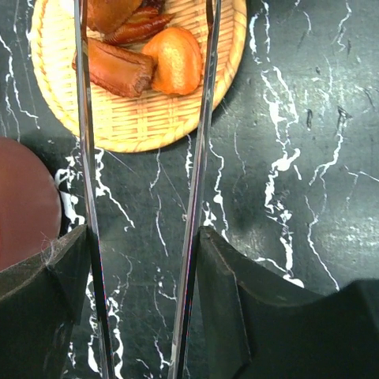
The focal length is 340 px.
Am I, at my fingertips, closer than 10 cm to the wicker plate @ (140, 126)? No.
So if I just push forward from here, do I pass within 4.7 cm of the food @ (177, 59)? Yes.
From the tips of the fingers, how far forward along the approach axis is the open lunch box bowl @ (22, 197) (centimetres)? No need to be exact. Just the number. 8
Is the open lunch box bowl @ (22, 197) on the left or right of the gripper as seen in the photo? left
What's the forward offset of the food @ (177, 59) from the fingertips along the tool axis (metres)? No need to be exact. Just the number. 0.14
